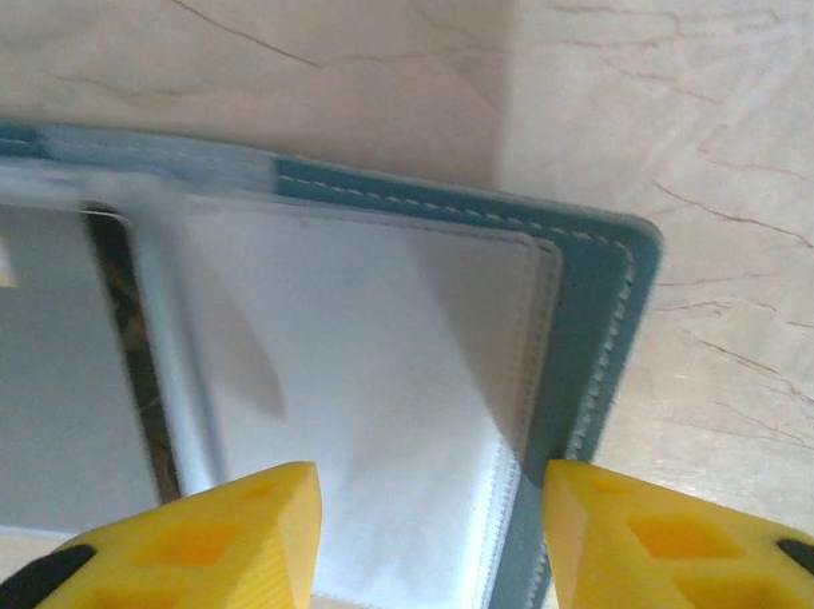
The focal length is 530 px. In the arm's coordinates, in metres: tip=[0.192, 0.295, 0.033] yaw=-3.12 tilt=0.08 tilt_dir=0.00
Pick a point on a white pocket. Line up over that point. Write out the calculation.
White pocket: pixel (376, 355)
Spot straight below the gripper: (435, 429)
Error right in the picture ≈ -0.012 m
Error up in the picture ≈ 0.018 m
Picture right, in the arm's axes = (cos(yaw), sin(yaw)) = (cos(-3.12), sin(-3.12)) = (-1.000, -0.022)
Picture up, in the arm's axes = (-sin(yaw), cos(yaw)) = (0.022, -1.000)
Move = error right × picture right + error up × picture up = -0.012 × (-1.000, -0.022) + 0.018 × (0.022, -1.000) = (0.012, -0.018) m
Target = tip + move = (0.192, 0.295) + (0.012, -0.018) = (0.204, 0.277) m
Distance to move = √(0.012² + (-0.018)²) = 0.022 m
Lined up already (within 0.02 m)? 0.022 ≥ 0.02, so no
